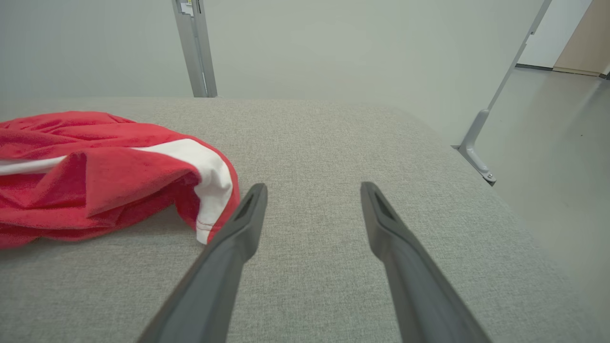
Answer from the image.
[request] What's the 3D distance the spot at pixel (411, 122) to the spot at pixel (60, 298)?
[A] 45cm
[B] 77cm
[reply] [A] 45cm
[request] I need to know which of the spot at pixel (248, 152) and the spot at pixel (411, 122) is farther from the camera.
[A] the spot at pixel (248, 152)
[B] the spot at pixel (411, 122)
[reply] [B] the spot at pixel (411, 122)
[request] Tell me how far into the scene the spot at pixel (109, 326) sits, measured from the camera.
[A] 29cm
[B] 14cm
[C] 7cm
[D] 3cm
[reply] [B] 14cm
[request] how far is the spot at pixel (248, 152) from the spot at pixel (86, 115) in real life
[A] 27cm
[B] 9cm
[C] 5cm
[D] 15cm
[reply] [D] 15cm
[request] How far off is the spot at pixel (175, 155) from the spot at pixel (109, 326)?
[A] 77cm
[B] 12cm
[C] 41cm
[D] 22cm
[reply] [B] 12cm
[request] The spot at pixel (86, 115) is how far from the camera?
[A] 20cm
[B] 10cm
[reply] [A] 20cm
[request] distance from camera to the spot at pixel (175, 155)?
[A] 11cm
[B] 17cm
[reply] [B] 17cm
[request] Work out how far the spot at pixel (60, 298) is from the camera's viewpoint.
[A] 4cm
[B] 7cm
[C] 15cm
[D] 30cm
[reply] [C] 15cm
